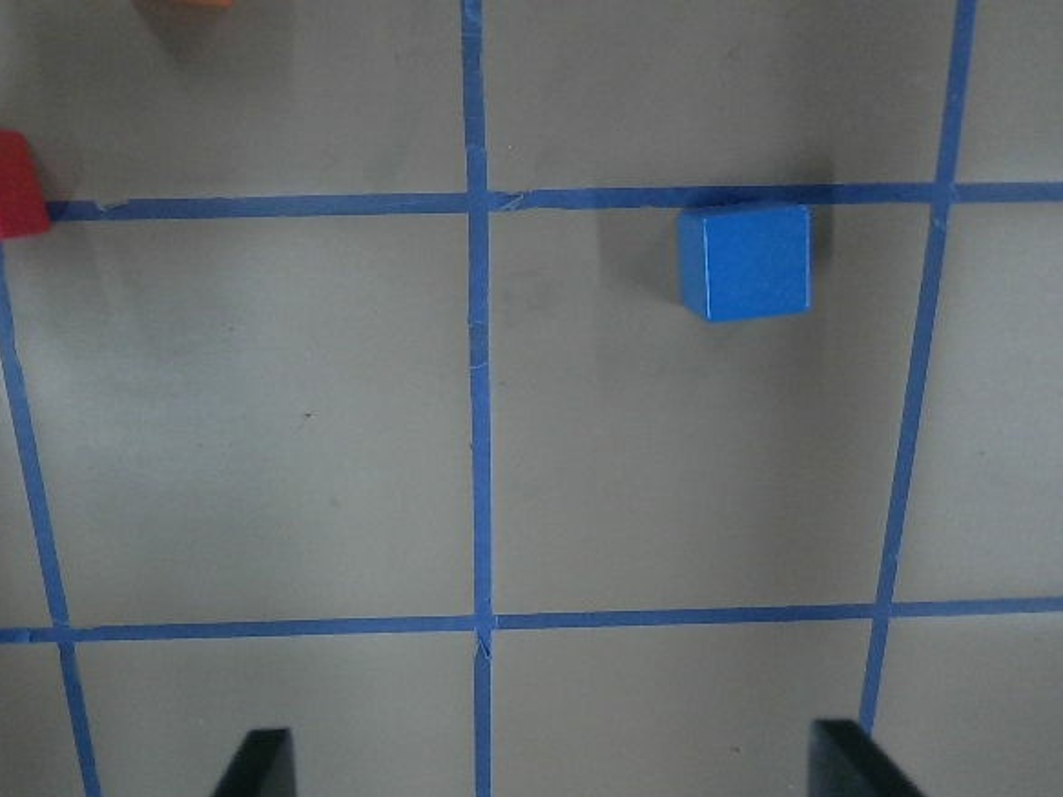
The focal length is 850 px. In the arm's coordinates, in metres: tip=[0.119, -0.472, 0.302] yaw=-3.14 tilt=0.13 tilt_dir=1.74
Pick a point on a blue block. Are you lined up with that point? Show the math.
Blue block: pixel (744, 256)
Going straight down, the gripper lands at: (492, 408)
Offset right in the picture ≈ 0.115 m
Offset up in the picture ≈ 0.080 m
Picture right, in the arm's axes = (cos(yaw), sin(yaw)) = (cos(-3.14), sin(-3.14)) = (-1.000, -0.002)
Picture up, in the arm's axes = (-sin(yaw), cos(yaw)) = (0.002, -1.000)
Move = offset right × picture right + offset up × picture up = 0.115 × (-1.000, -0.002) + 0.080 × (0.002, -1.000) = (-0.115, -0.080) m
Goal = tip + move = (0.119, -0.472) + (-0.115, -0.080) = (0.004, -0.552) m
Length of the move = √((-0.115)² + (-0.080)²) = 0.140 m
Lined up (within 0.02 m)? 0.140 ≥ 0.02, so no
